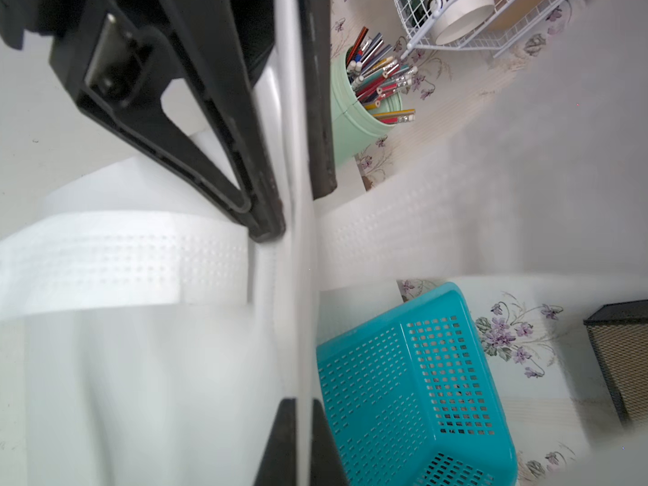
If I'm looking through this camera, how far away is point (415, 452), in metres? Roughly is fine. Somewhere near 0.47 m.
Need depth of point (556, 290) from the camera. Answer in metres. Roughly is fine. About 0.46 m from the camera.
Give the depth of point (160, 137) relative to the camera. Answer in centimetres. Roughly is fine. Roughly 10 cm from the viewpoint.
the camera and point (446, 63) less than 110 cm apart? yes
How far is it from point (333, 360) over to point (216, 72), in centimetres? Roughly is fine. The distance is about 39 cm.
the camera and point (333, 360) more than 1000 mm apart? no
